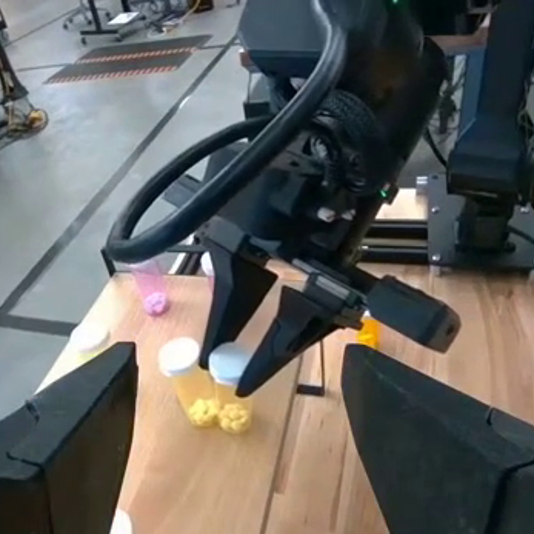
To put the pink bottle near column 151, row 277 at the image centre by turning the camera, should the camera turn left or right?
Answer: left
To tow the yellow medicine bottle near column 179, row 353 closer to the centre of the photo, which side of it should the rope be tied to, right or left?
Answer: right
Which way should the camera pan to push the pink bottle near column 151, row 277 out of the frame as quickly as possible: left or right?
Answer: right
